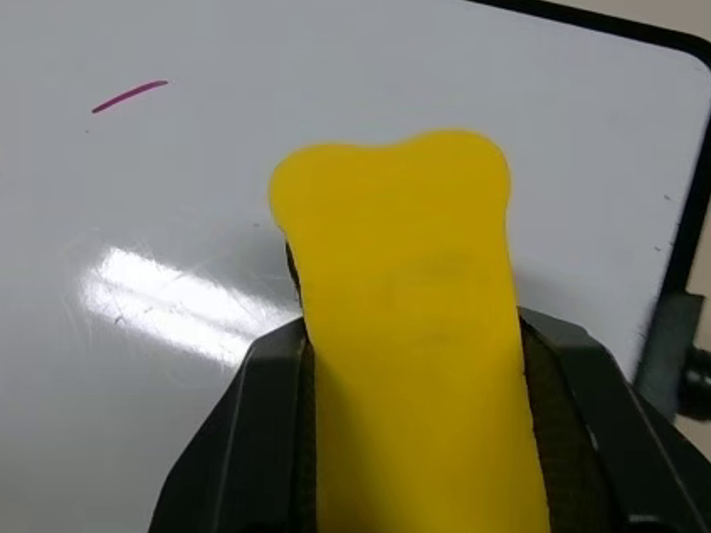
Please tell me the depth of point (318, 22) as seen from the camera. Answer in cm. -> around 17.5 centimetres
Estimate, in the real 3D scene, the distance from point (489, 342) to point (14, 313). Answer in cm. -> around 12.1 centimetres
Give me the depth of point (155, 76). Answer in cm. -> around 17.5 centimetres
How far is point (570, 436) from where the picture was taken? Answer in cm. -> around 7.4 centimetres
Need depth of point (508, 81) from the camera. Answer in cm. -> around 16.2 centimetres
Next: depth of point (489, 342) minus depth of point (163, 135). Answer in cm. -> around -7.9 centimetres
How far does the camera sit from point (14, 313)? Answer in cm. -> around 15.8 centimetres
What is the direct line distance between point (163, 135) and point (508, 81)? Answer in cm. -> around 8.7 centimetres
